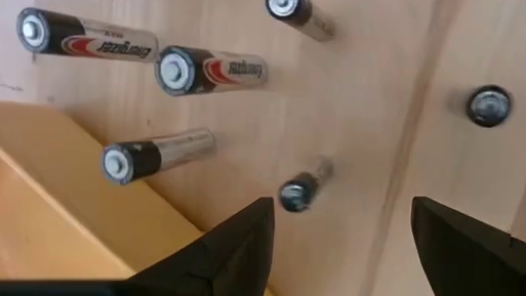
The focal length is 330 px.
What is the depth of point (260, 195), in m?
0.155
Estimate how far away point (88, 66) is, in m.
0.170
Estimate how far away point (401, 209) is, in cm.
13.8
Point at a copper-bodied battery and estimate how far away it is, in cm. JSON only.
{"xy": [195, 71], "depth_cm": 9.7}
